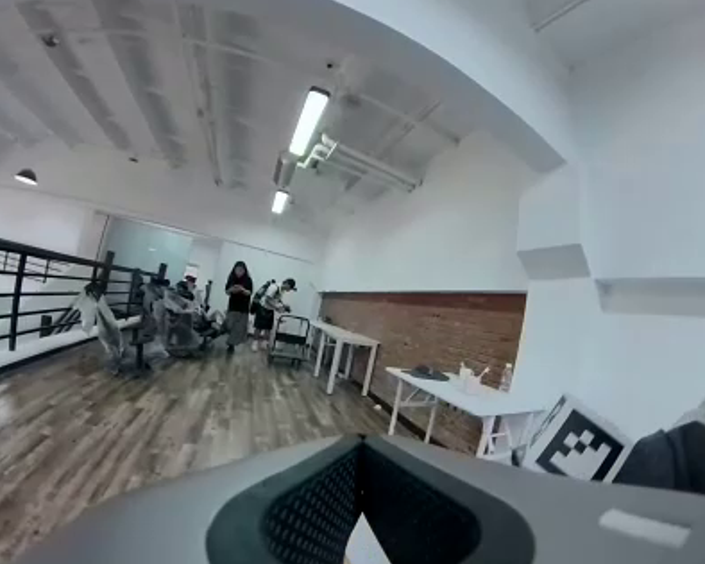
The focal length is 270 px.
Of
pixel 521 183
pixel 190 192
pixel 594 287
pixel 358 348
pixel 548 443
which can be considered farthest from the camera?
pixel 190 192

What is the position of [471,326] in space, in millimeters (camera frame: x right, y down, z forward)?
(994, 364, 2114)

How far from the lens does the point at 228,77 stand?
8.840ft

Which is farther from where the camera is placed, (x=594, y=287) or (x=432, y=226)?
(x=432, y=226)

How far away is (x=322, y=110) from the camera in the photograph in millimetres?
2333

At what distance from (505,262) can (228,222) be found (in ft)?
16.999

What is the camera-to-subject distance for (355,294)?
4.552 m

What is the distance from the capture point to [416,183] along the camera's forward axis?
10.477ft

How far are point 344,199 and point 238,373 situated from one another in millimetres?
3464

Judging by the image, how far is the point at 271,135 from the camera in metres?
3.784

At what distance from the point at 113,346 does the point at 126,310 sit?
279.5cm

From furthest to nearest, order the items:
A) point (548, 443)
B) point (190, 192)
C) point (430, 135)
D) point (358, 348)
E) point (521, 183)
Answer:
point (190, 192)
point (358, 348)
point (430, 135)
point (521, 183)
point (548, 443)

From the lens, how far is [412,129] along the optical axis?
280.4 cm

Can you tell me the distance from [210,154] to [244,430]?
452.7 cm

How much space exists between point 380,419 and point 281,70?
12.842ft

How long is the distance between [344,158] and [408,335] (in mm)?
2148

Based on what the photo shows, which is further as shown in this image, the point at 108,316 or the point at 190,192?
the point at 190,192

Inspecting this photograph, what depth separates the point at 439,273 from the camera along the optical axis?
2.506m

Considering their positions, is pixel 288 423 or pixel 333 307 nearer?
pixel 288 423

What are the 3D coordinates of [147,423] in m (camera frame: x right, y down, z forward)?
(-1.439, 0.955, 1.467)

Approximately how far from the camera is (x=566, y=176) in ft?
4.076

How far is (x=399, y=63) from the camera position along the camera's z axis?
3.315ft

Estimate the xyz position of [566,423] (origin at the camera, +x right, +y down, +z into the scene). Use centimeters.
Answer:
(16.4, 10.5, 15.6)
